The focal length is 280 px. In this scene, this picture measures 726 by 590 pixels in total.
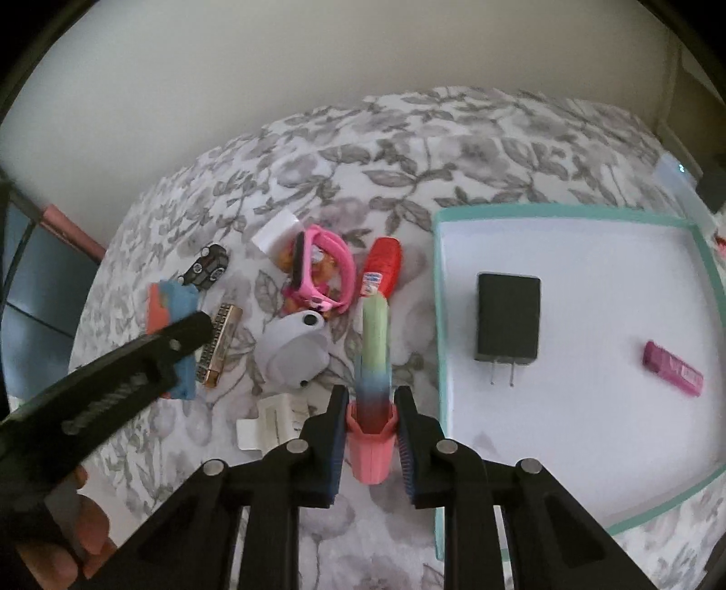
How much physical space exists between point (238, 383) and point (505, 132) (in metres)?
0.388

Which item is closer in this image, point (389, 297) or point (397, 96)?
point (389, 297)

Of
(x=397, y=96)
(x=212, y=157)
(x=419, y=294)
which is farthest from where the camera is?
(x=212, y=157)

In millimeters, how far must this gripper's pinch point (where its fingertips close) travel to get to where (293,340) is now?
69

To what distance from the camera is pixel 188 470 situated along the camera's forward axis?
0.676 feet

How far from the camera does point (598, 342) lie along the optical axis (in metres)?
0.147

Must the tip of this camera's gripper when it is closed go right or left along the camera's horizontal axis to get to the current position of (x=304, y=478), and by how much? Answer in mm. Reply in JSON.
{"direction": "left", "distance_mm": 19}

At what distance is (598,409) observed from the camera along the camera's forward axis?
0.435 feet

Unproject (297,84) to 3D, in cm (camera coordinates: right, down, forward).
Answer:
(-12.8, -42.7, 36.1)

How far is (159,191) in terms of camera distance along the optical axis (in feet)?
1.651

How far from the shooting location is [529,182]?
0.210m

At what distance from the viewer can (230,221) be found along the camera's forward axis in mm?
312

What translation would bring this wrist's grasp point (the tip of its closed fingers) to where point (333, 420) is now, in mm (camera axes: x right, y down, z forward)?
(-13, -2, -37)

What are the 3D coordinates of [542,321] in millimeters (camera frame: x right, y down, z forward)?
(121, 1, 166)

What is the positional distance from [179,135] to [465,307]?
73.4 cm

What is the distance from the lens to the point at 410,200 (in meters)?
0.238

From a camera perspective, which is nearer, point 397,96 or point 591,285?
point 591,285

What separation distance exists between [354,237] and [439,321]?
0.401 feet

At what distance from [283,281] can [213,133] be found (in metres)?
0.514

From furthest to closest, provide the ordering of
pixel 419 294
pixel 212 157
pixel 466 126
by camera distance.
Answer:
1. pixel 212 157
2. pixel 466 126
3. pixel 419 294

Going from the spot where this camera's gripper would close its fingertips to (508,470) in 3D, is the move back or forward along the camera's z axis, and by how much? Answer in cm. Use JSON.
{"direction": "back", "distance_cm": 6.2}

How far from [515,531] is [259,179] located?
421 mm

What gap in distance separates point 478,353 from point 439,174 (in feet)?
0.605

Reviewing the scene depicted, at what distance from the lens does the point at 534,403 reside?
0.151 m

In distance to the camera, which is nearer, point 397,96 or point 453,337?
point 453,337

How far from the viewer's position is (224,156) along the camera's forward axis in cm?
42.2

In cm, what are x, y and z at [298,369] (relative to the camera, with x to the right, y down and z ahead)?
(-5.0, 3.6, 19.7)
